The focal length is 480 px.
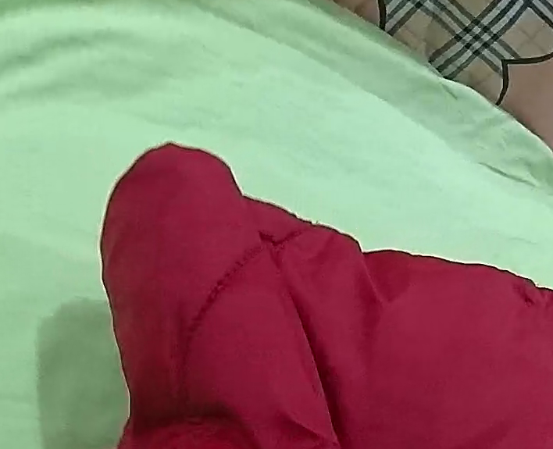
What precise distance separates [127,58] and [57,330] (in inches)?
7.06

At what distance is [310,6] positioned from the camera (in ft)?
1.177

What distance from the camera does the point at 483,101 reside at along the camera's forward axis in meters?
0.428

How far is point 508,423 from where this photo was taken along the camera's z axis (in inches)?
5.08

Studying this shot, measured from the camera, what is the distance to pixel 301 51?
351 mm

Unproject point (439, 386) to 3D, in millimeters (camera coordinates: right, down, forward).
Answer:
(48, 45, 131)

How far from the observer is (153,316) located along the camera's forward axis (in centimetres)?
10.6

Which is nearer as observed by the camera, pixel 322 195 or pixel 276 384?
pixel 276 384

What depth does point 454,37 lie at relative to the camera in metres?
0.398

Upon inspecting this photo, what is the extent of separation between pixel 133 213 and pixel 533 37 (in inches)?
16.60

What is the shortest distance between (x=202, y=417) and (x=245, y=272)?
0.035m

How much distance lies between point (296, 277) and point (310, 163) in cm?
16.8

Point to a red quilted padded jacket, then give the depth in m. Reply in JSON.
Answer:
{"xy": [427, 376], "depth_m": 0.132}

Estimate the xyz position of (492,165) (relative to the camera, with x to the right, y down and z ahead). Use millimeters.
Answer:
(200, -65, 425)

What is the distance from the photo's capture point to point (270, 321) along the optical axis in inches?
4.15

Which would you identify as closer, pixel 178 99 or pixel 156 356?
pixel 156 356

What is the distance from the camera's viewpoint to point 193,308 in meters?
0.103

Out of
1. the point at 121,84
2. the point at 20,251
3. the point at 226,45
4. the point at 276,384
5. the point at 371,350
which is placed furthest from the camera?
the point at 226,45
